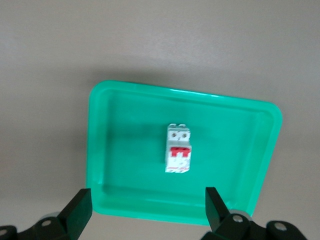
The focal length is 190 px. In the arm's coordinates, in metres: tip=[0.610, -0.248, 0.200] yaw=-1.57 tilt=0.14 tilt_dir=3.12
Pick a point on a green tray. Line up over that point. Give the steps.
Green tray: at (115, 149)
Spot straight below the gripper: (154, 124)
Gap right in the image ≈ -0.076 m
Gap up in the image ≈ -0.051 m
Image right, in the arm's axes = (cos(yaw), sin(yaw)) = (cos(-1.57), sin(-1.57)) = (0.001, -1.000)
Image up, in the arm's axes = (-sin(yaw), cos(yaw)) = (1.000, 0.001)
Move = gap right × image right + gap up × image up = -0.076 × (0.001, -1.000) + (-0.051) × (1.000, 0.001) = (-0.051, 0.076) m
New position = tip + move = (0.610, -0.248) + (-0.051, 0.076) = (0.559, -0.172) m
Distance to move = √((-0.051)² + 0.076²) = 0.092 m
Lined up before the move (within 0.02 m)? 0.092 ≥ 0.02, so no
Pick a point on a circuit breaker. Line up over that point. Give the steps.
Circuit breaker: at (178, 148)
Spot straight below the gripper: (154, 124)
Gap right in the image ≈ 0.039 m
Gap up in the image ≈ -0.020 m
Image right, in the arm's axes = (cos(yaw), sin(yaw)) = (cos(-1.57), sin(-1.57)) = (0.001, -1.000)
Image up, in the arm's axes = (-sin(yaw), cos(yaw)) = (1.000, 0.001)
Move = gap right × image right + gap up × image up = 0.039 × (0.001, -1.000) + (-0.020) × (1.000, 0.001) = (-0.020, -0.039) m
New position = tip + move = (0.610, -0.248) + (-0.020, -0.039) = (0.590, -0.287) m
Distance to move = √((-0.020)² + (-0.039)²) = 0.044 m
Lined up before the move (within 0.02 m)? 0.044 ≥ 0.02, so no
